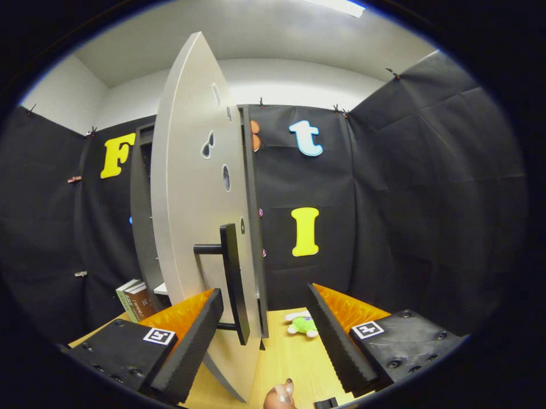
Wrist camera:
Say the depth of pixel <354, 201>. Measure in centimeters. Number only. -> 107.8
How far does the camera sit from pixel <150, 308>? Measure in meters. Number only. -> 0.521
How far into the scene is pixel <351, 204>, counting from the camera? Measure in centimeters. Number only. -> 107.3
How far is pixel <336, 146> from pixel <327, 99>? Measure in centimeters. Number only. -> 45.7
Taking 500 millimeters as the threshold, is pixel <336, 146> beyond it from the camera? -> yep
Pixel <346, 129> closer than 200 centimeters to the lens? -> yep
